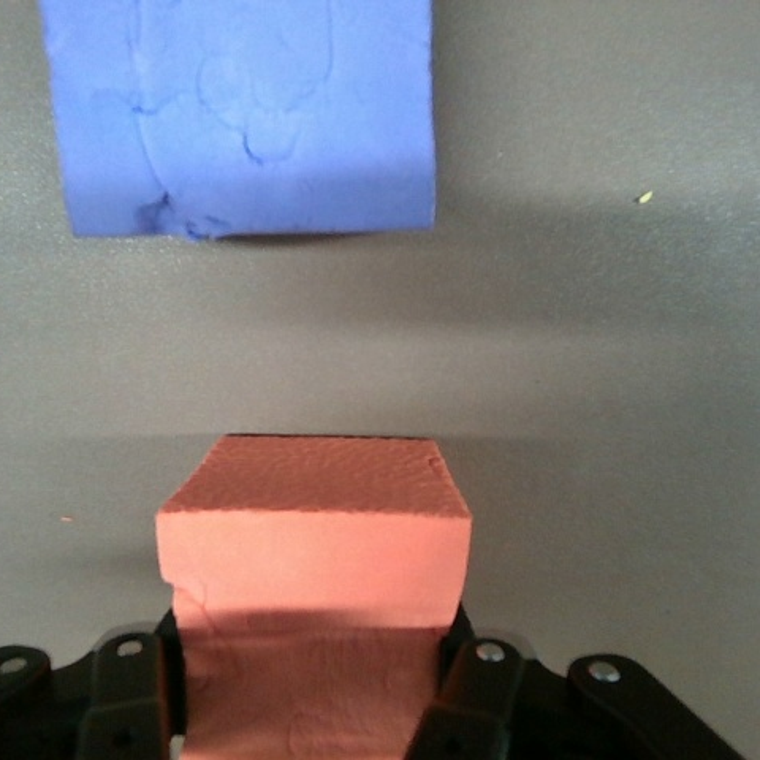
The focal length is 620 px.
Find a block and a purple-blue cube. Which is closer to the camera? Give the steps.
Block: pixel (314, 553), depth ≈ 11.9 cm
Purple-blue cube: pixel (235, 110), depth ≈ 9.7 cm
Compare the depths: 9.7 < 11.9
Answer: purple-blue cube
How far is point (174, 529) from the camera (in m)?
0.114
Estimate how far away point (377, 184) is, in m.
0.101
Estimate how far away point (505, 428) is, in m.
0.174
